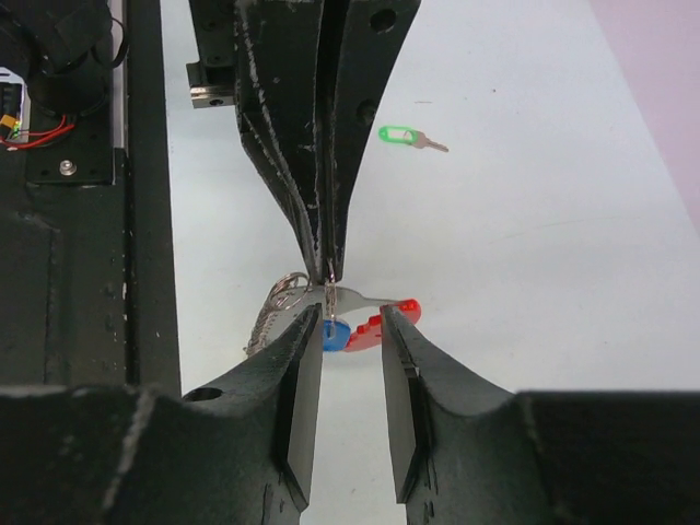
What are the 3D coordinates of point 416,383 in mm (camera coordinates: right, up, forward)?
(12, -23, 82)

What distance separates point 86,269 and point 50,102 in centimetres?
16.3

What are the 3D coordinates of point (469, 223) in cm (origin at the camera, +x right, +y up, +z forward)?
(13.7, 4.9, 51.0)

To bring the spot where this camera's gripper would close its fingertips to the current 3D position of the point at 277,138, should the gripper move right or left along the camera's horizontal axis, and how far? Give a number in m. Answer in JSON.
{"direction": "left", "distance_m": 0.025}

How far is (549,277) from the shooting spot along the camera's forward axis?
0.510 m

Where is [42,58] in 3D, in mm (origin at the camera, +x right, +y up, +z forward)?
(-248, 164, 335)

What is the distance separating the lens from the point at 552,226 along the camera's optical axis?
1.774 feet

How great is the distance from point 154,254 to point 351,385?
22.7 centimetres

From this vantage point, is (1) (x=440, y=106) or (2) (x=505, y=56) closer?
(1) (x=440, y=106)

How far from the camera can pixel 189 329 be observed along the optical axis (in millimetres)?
388

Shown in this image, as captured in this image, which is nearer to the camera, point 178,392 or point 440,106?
point 178,392

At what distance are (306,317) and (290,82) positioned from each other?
7.3 centimetres

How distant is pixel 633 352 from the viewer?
0.500 metres

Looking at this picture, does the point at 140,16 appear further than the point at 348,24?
Yes

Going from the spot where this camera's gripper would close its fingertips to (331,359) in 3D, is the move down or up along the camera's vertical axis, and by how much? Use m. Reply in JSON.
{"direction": "down", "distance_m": 0.074}

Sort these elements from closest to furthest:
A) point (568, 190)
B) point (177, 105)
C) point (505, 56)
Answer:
point (177, 105) → point (568, 190) → point (505, 56)

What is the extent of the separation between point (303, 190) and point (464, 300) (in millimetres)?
344

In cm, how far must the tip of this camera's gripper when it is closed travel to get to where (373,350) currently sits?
28.2

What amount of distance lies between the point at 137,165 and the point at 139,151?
1.7 centimetres

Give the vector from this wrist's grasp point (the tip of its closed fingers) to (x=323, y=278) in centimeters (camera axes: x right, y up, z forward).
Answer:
(-1.3, 1.1, 4.4)

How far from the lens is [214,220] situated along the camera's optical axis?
1.412 ft

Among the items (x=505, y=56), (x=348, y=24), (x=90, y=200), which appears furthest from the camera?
(x=505, y=56)

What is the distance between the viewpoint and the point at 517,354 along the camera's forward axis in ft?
1.513

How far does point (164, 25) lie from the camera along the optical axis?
501 millimetres

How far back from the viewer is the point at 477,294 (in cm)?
47.6

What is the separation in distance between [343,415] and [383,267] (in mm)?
156

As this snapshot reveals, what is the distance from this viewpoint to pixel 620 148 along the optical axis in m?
0.628
